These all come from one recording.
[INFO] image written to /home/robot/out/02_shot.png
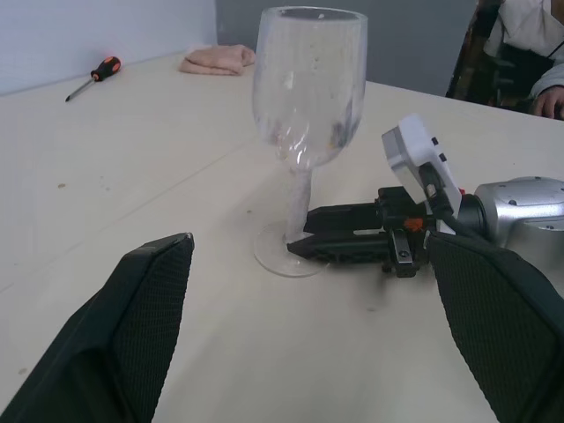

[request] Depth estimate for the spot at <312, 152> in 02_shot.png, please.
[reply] Roughly 21.3 centimeters
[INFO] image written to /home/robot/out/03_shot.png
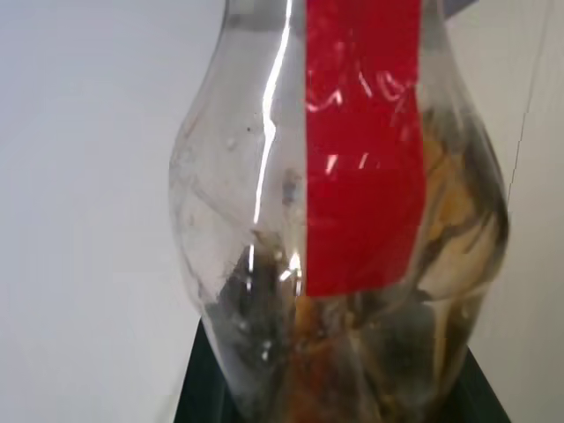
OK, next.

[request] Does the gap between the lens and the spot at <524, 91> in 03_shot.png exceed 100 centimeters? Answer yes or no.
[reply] No
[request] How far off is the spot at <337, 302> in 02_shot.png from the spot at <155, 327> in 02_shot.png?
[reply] Roughly 18.7 centimeters
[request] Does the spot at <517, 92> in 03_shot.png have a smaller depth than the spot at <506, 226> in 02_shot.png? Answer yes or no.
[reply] No
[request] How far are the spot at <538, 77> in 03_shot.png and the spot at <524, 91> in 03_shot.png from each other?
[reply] Roughly 1.9 centimeters
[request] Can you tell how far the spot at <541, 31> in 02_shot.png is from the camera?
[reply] Roughly 97.4 centimeters
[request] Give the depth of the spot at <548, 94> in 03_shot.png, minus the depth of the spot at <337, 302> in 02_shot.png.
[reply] 13.3 centimeters
